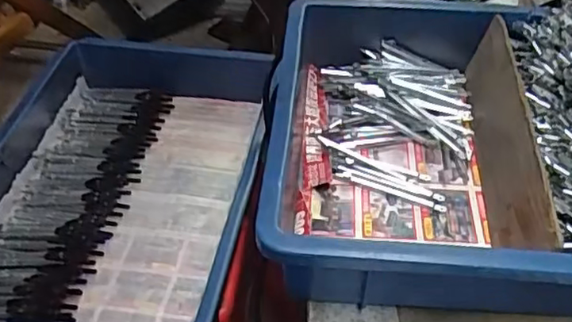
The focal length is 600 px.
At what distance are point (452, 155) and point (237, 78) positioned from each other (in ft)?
1.143

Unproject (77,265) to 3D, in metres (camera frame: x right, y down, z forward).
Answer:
(-0.203, 0.102, 0.595)

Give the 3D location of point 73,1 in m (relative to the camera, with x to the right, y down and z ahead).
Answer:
(-0.539, -0.405, 1.600)

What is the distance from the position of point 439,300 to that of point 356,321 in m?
0.057

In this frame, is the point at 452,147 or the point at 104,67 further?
the point at 104,67

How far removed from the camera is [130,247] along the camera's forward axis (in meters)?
0.628

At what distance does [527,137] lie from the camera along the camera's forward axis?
0.413m

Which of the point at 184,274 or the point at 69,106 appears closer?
the point at 184,274

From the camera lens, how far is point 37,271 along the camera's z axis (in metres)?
0.584

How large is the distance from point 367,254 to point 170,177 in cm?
40.0

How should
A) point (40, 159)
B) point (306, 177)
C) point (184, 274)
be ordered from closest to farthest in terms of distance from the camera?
point (306, 177) < point (184, 274) < point (40, 159)

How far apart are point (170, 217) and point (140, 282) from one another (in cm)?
8.3

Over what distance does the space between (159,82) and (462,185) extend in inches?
17.89

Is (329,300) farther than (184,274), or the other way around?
(184,274)

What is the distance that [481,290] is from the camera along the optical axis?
1.182 feet

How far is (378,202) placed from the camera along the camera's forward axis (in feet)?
1.502

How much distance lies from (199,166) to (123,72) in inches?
6.52

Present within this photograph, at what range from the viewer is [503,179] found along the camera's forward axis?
0.437m

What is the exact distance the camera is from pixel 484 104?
0.504m

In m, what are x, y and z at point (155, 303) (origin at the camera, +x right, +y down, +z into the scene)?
(-0.126, 0.139, 0.587)

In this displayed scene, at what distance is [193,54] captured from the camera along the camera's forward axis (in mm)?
756

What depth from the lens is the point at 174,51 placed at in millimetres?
759

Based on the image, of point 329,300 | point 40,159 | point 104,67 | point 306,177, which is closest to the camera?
point 329,300
